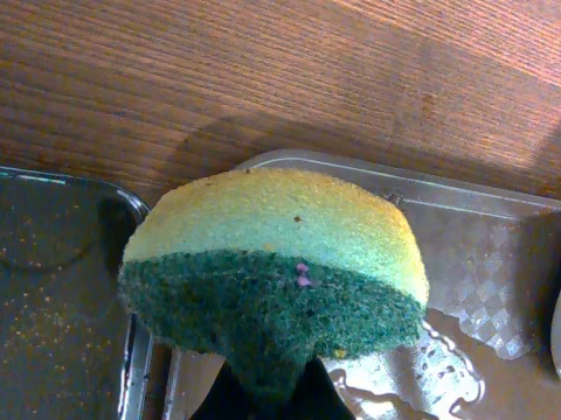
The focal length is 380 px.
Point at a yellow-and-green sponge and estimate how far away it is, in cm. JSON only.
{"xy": [276, 268], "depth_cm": 7.1}
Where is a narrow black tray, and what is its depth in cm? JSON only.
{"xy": [8, 268], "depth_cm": 16.0}
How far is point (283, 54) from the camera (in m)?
0.182
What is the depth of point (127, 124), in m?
0.166
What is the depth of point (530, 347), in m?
0.259
